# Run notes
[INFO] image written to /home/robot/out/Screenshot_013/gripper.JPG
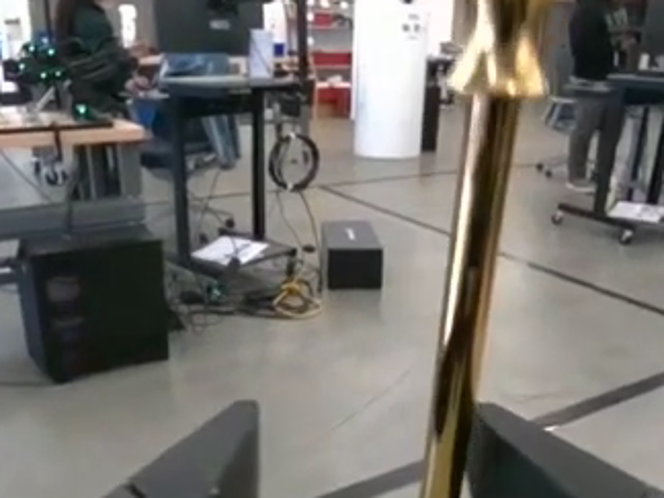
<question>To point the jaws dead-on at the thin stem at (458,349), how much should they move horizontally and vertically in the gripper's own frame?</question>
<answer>11 millimeters to the right and 20 millimeters up</answer>
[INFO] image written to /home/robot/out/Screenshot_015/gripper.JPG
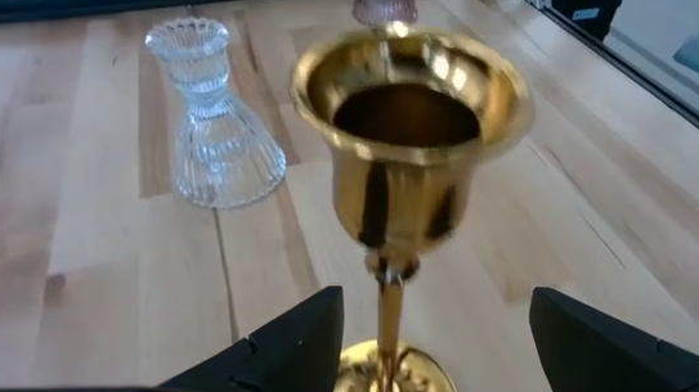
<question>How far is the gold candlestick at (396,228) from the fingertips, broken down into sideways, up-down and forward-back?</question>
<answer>11 millimeters to the left, 26 millimeters up and 14 millimeters back</answer>
